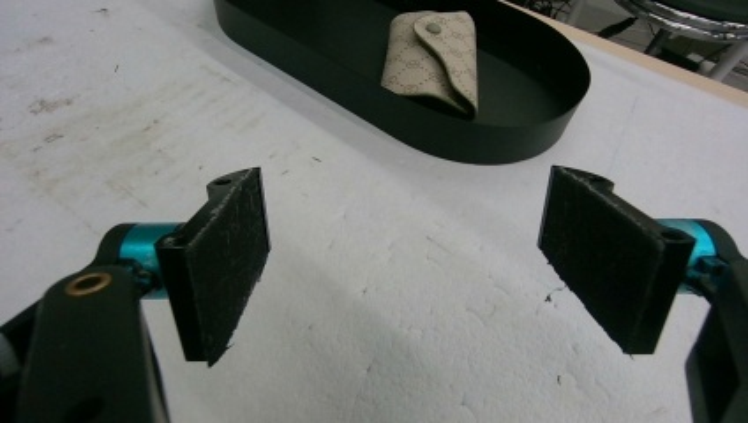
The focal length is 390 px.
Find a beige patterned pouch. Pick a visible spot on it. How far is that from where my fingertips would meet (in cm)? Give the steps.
Where the fingertips would meet: pixel (403, 233), depth: about 11.2 cm
Beige patterned pouch: pixel (429, 66), depth: about 23.3 cm
Forward = object depth - fingertip depth = 23.3 - 11.2 = 12.1 cm
Right of the fingertips: about 2.5 cm
Down from the fingertips: about -9.5 cm
Total distance = sqrt(forward^2 + right^2 + down^2) = sqrt(12.1^2 + 2.5^2 + (-9.5)^2) = 15.6 cm
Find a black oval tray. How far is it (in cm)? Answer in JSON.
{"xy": [320, 37], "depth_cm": 29.9}
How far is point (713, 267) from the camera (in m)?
0.07
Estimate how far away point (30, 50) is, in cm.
25.4
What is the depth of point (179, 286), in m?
0.07
